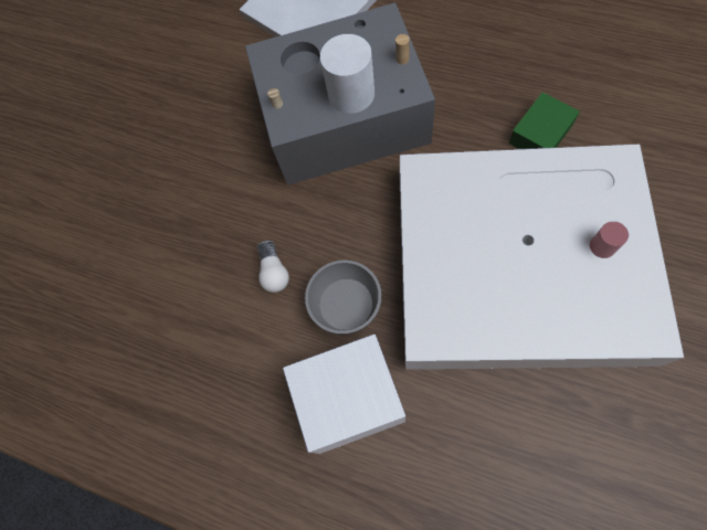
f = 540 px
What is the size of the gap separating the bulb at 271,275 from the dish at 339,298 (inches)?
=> 1.0
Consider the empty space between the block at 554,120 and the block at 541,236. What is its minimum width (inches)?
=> 0.3
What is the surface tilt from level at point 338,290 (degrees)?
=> 0
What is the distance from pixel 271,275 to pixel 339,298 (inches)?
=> 2.6
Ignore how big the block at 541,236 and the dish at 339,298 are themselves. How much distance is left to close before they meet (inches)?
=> 0.8
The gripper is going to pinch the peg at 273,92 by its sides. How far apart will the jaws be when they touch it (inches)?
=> 0.4
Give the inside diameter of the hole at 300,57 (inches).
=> 1.5
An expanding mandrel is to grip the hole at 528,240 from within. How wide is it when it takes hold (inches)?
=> 0.4
